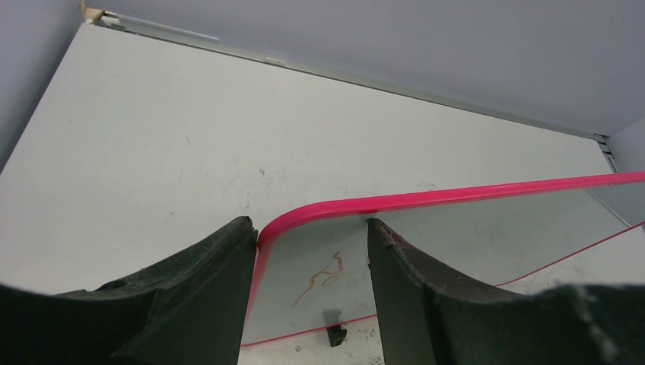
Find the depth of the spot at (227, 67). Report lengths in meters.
0.563 m

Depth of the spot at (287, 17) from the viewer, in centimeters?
56.2 cm

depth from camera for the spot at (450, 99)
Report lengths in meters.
0.718 m

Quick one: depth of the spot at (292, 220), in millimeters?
127 mm

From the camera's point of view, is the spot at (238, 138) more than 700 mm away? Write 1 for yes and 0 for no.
0

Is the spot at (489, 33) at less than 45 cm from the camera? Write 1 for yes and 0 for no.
0

